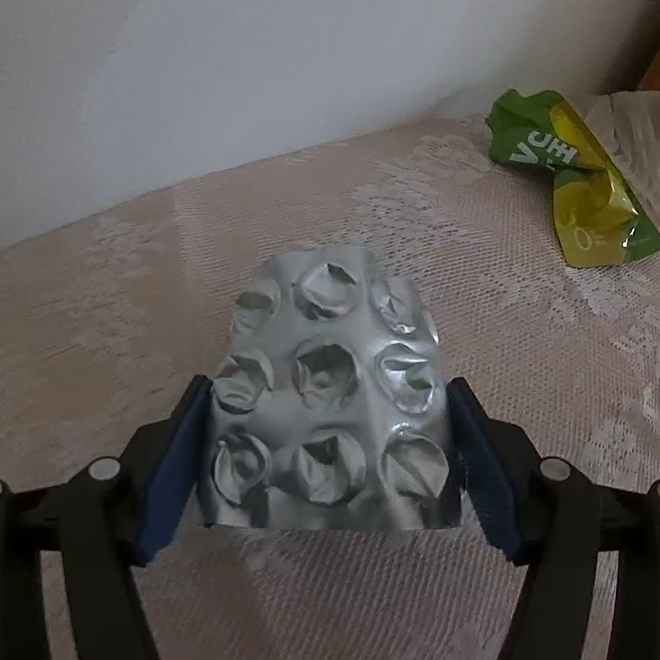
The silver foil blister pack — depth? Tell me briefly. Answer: The camera sees the silver foil blister pack at a depth of 3.4in.
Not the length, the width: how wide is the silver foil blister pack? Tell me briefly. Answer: Edge to edge, the silver foil blister pack spans 2.2in.
